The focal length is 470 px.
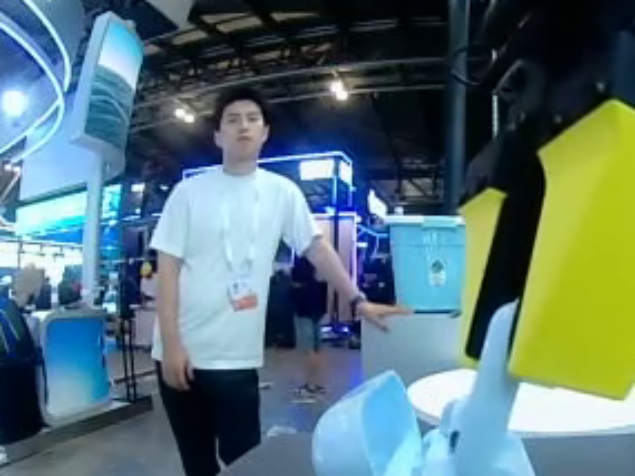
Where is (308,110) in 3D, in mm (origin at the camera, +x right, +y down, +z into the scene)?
(-199, -1774, 6433)

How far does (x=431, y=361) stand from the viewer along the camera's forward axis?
1.307 m

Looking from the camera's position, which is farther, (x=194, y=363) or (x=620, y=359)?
(x=194, y=363)

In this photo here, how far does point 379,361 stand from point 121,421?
2498 millimetres

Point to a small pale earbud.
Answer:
[493,399]

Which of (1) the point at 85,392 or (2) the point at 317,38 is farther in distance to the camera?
(2) the point at 317,38

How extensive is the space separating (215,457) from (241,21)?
5918 mm

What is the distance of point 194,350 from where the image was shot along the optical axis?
4.056 feet

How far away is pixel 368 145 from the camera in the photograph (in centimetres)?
619.4

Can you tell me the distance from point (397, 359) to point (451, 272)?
319 mm

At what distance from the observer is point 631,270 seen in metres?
0.051

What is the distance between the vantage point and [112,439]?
2.626 metres

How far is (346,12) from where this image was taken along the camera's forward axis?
17.967 feet

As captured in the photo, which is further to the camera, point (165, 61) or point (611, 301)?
point (165, 61)

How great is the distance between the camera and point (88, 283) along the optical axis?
317.5 cm

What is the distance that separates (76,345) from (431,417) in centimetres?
279.4

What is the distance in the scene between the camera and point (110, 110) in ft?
10.221

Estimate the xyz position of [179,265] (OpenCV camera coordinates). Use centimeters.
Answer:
(-38.5, 6.3, 125.9)
